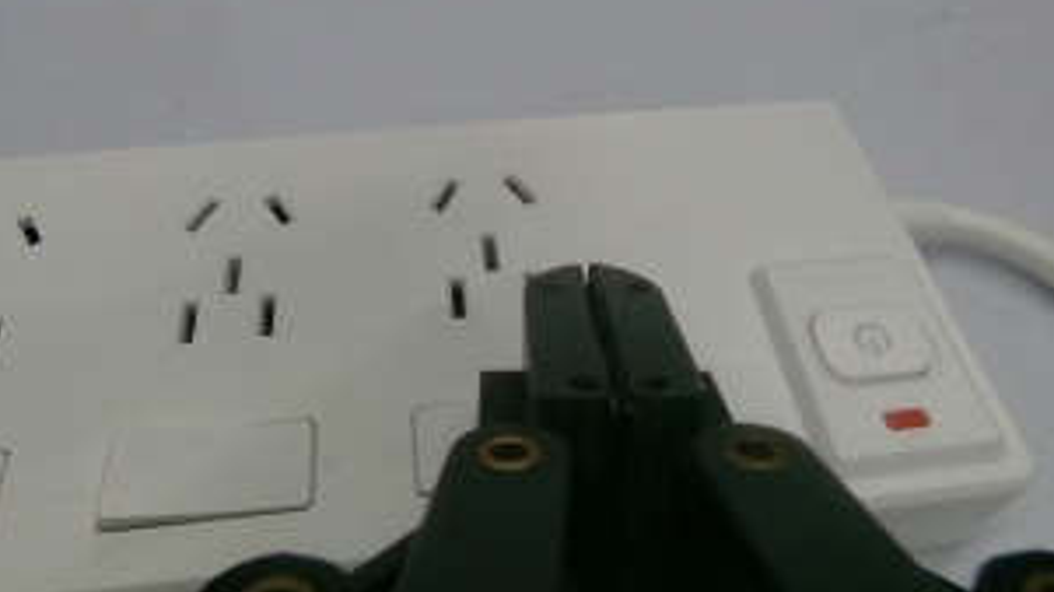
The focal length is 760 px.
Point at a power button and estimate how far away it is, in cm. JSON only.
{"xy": [870, 341], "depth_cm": 12.2}
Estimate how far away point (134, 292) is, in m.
0.127
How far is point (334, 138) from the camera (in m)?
0.150
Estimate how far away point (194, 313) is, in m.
0.127
